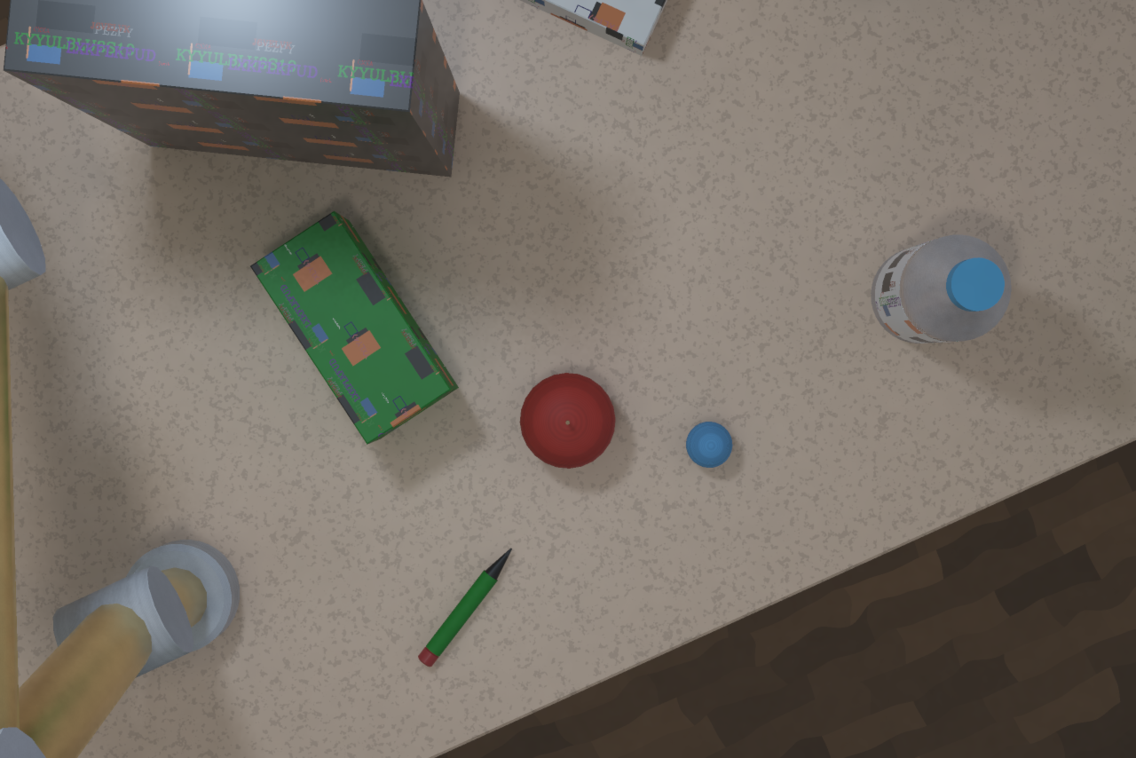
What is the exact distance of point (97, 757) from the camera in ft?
3.60

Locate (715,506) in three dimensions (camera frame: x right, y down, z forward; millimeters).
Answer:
(97, 84, 1094)

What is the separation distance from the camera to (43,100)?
1.09 meters

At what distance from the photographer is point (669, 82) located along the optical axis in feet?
3.58

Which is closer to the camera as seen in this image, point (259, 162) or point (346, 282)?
point (346, 282)

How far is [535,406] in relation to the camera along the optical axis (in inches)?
41.15

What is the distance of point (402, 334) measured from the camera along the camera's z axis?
3.344 feet

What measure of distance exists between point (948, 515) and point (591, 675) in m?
0.26

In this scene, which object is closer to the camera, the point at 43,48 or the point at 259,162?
the point at 43,48

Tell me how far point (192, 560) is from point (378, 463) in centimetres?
13.4

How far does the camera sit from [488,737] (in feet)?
5.95

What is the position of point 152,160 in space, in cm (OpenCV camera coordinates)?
(-27.3, -14.4, 109.2)

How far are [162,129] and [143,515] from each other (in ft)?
0.87

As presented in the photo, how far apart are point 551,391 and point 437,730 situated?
0.24 metres

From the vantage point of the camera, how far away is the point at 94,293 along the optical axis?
1.09 m

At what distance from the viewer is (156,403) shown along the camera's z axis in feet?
3.59

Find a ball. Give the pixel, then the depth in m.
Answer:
(709, 445), 1.064 m

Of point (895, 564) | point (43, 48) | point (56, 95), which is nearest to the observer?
point (43, 48)
